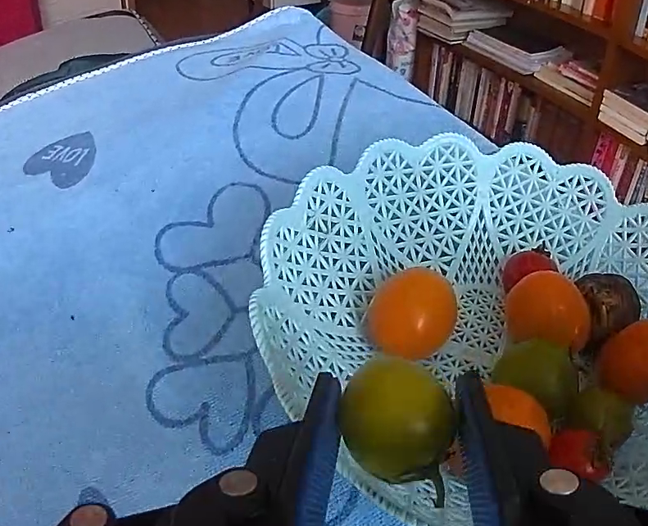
The distance from the camera to the blue cloth at pixel [34, 291] comes out to 25.5 cm.
The Euclidean distance from the surface at [411, 91] to the green fruit at pixel [395, 414] measures 34.7 cm.
The distance between the lens and the pale lattice basket at pixel [469, 201] is 25.9 cm.
Of the green fruit at pixel [395, 414] and the surface at [534, 194], the one farther from the camera is the surface at [534, 194].
